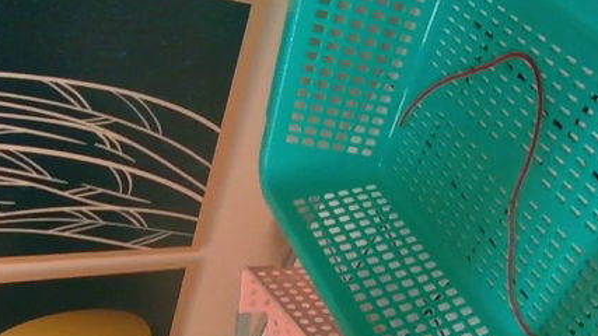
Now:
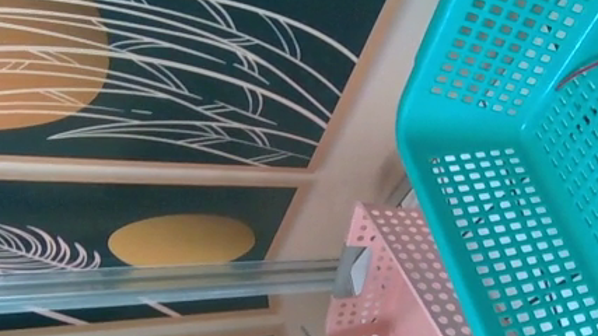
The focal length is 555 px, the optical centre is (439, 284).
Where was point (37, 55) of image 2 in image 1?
out of view
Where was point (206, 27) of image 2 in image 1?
[60, 109]
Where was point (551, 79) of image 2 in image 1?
[393, 116]
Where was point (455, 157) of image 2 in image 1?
[319, 197]
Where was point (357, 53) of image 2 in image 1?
[219, 123]
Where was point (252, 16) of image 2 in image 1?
[106, 95]
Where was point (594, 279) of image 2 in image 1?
[463, 284]
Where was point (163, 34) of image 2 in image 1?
[15, 119]
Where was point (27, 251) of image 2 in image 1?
out of view
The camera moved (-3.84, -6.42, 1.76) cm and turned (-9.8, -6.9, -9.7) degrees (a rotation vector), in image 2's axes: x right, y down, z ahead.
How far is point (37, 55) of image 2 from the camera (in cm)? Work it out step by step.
Match in image 1: out of view, so can't triangulate
Depth ~ 40.7 cm
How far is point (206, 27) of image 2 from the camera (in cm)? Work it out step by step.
Match in image 1: (60, 109)
Lens distortion: small
With the camera's turn undone = (60, 109) rotated by (9.8, 6.9, 9.7) degrees = (168, -44)
Parallax in y = -44 - 27 = -71 px
Pixels from centre = -44 - 284 = -328 px
Depth = (focal length * move down - pixels from centre * move ahead) / parallax = (555 * (-6.42) - (-328) * 1.76) / (-71) = (-3563.1 - (-577.28)) / (-71) = -2985.82 / (-71) = 42.1 cm
